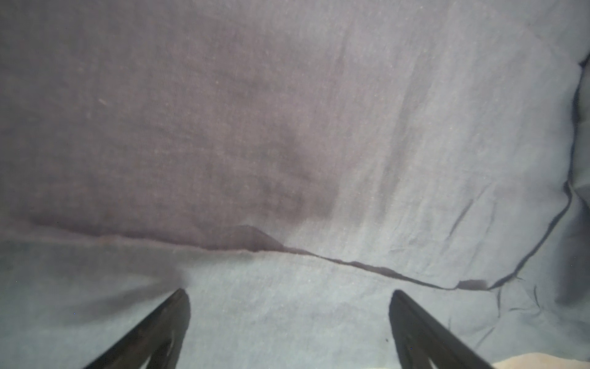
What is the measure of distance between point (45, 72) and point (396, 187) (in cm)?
18.3

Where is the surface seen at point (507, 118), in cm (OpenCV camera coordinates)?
(16.0, -4.5, 15.0)

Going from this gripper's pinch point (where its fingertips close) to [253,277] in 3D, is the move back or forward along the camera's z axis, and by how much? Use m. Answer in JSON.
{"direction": "forward", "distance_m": 0.033}

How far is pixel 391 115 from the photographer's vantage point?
12.4 centimetres

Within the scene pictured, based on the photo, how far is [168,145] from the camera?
100mm

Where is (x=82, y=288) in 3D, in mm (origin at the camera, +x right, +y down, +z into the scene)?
(-104, 50, 105)

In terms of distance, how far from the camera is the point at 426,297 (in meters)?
0.169

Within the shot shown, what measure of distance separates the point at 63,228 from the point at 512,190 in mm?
297

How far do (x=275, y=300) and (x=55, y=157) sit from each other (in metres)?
0.132

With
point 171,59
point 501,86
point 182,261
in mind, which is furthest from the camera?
point 501,86

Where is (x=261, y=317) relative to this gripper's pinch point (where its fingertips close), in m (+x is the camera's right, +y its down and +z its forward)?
(-0.016, 0.030, 0.040)

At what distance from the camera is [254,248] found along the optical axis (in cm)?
12.4

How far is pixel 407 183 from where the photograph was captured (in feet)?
0.450

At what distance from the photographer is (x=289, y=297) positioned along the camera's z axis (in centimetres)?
13.6

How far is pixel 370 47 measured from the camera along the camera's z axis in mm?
112

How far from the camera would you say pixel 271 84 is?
0.343ft

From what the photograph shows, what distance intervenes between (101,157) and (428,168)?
0.609 feet

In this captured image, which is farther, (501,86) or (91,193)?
(501,86)

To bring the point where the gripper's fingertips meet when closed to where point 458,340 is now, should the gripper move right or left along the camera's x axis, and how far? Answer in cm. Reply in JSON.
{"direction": "right", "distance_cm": 5.4}

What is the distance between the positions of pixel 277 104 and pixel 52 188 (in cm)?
10.9

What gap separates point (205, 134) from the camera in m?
0.102

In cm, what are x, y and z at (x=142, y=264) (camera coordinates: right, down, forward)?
(-7.7, 3.9, 10.9)

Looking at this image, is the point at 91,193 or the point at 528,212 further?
the point at 528,212

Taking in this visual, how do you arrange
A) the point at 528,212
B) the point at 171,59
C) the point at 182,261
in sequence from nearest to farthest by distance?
the point at 171,59, the point at 182,261, the point at 528,212

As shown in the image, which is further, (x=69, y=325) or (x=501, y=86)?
(x=501, y=86)

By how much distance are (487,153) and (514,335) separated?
22.0cm

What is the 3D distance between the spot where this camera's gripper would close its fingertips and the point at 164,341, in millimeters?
49
